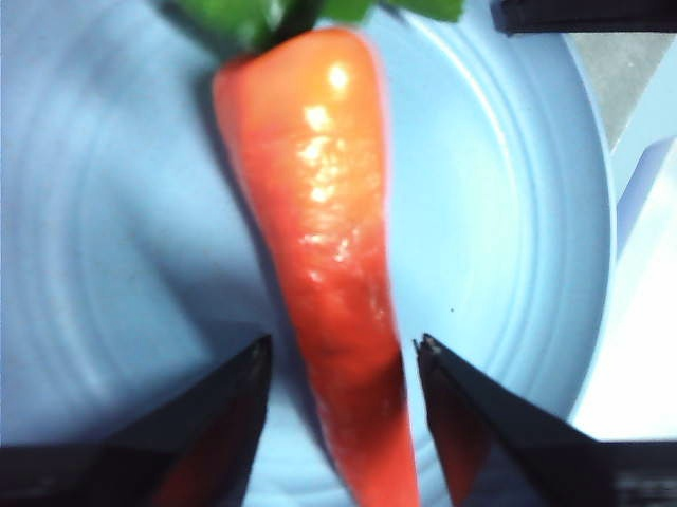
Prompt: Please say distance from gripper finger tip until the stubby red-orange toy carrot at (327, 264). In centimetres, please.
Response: 2.6

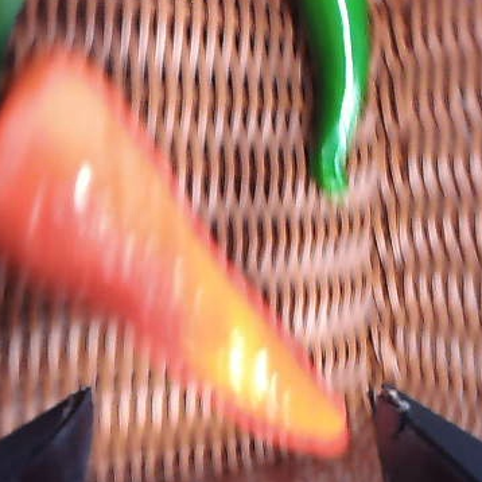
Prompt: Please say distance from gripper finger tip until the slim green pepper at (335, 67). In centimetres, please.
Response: 11.7

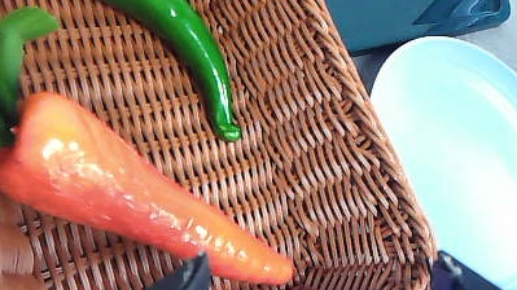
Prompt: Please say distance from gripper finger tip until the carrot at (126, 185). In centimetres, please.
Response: 12.0

